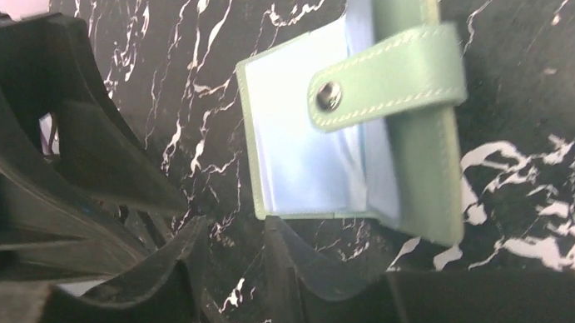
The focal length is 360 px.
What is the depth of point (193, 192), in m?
0.297
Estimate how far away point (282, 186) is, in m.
0.222
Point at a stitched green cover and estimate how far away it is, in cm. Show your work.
Location: (404, 76)
Opposite edges: (306, 106), (453, 109)
Apparent size = sqrt((453 - 306)^2 + (109 - 106)^2) = 147 px
Real size ≈ 4.3 cm
Distance from the camera = focal length * real size / apparent size = 360 * 4.3 / 147 = 10.5 cm
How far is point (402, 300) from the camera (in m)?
0.032
